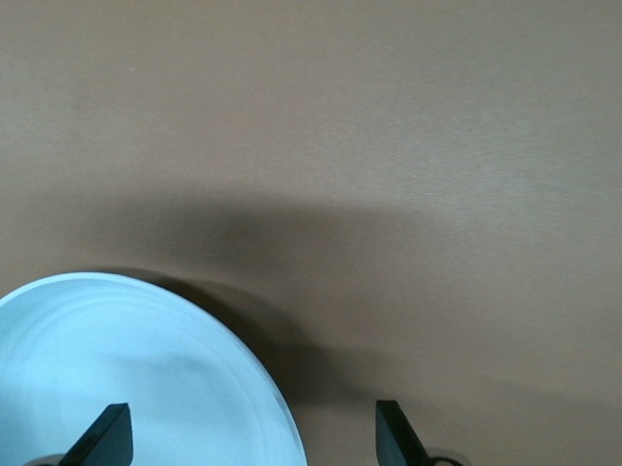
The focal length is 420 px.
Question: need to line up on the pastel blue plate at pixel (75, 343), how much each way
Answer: 10.0 cm to the left, 0.7 cm up

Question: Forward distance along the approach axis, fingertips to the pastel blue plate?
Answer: 6.2 cm

